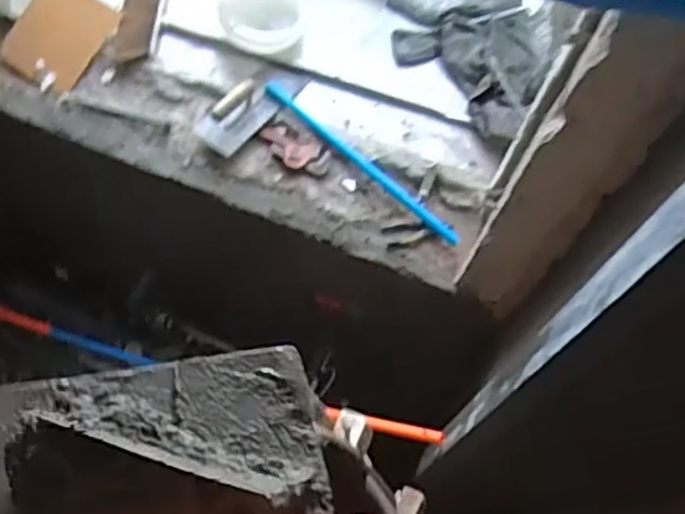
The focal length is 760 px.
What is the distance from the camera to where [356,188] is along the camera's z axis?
163.0 centimetres

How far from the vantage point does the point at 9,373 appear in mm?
2275

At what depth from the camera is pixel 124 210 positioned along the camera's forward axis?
2.003 meters

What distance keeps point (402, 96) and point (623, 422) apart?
86.7 centimetres

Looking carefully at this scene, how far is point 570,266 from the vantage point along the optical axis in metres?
1.314

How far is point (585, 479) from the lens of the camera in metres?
1.291

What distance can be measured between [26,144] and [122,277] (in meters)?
0.441

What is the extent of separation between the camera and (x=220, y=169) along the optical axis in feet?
5.347

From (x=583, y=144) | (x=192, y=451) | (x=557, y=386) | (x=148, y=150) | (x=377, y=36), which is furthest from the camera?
(x=377, y=36)

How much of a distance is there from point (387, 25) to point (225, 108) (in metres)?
0.459

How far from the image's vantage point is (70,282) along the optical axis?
2137mm

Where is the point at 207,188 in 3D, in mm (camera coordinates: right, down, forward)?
(-288, -143, 1606)

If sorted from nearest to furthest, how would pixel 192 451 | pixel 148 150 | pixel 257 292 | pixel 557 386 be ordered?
pixel 192 451 → pixel 557 386 → pixel 148 150 → pixel 257 292

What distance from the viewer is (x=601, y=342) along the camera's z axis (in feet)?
4.049

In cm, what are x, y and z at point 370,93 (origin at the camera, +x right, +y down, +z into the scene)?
(5.6, -35.6, 173.3)

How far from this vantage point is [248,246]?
6.567ft

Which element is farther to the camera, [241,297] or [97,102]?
[241,297]

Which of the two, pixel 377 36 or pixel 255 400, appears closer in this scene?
pixel 255 400

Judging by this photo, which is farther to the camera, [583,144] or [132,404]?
[583,144]

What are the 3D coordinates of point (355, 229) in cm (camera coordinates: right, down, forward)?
(2.3, -5.5, 160.7)

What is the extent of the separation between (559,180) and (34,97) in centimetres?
114.2

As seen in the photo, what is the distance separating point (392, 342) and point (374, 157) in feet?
1.497

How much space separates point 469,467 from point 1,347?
4.985 feet
